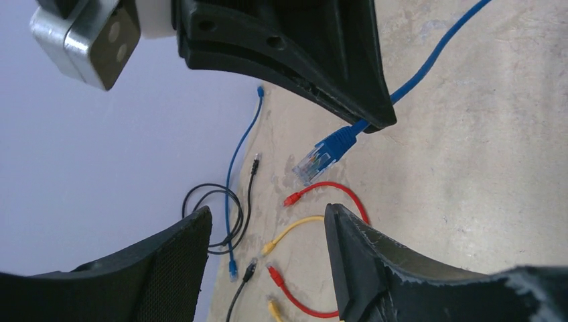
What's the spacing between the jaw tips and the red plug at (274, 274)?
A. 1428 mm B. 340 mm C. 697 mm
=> B. 340 mm
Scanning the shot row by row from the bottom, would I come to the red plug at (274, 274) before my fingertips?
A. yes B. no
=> A. yes
